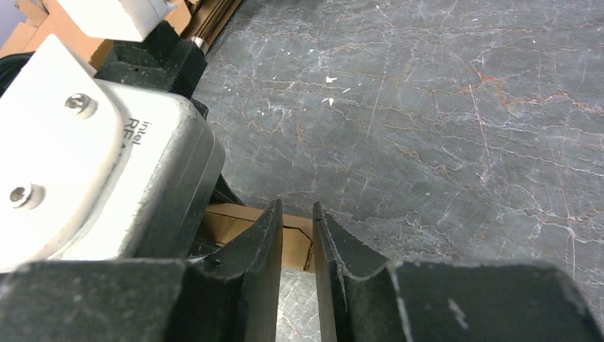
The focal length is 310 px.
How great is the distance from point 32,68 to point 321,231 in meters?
0.088

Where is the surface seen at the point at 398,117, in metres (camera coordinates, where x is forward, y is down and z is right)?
(0.260, -0.046, 0.083)

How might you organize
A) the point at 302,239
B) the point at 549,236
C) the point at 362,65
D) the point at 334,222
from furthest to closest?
the point at 362,65, the point at 549,236, the point at 302,239, the point at 334,222

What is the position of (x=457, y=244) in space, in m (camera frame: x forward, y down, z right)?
(0.212, 0.050, 0.109)

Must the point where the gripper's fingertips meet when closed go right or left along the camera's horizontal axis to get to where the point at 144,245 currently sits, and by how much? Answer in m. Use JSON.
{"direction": "left", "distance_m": 0.029}

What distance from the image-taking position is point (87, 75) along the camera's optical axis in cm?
6.7

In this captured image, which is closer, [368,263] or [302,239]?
[368,263]

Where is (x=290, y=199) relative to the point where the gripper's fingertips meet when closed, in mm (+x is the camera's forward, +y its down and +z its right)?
(122, 7, -7)

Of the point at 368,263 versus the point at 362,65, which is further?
the point at 362,65

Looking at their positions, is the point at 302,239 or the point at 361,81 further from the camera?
the point at 361,81

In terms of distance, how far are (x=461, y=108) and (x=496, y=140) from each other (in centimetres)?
3.6

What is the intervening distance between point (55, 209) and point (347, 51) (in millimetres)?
292

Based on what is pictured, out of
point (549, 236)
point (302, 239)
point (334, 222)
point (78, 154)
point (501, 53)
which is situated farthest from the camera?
point (501, 53)

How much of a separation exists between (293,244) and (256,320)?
0.326ft

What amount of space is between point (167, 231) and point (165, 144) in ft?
0.062

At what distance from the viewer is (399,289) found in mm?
33

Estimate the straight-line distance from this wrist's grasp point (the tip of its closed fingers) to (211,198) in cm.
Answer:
6.6

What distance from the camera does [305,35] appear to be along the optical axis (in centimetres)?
33.2

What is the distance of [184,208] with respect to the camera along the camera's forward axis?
0.071 meters

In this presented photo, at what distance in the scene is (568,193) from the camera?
0.652 feet

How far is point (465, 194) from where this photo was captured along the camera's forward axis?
0.724ft

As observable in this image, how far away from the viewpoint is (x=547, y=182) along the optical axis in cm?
20.5

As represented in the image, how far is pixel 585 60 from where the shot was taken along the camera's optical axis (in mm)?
222

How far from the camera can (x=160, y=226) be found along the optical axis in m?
0.064

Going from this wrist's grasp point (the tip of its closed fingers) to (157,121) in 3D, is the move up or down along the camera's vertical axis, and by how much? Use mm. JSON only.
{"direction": "up", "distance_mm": 28}

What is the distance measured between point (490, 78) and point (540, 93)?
0.036 meters

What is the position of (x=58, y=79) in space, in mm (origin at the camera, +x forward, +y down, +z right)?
(66, -20, -53)
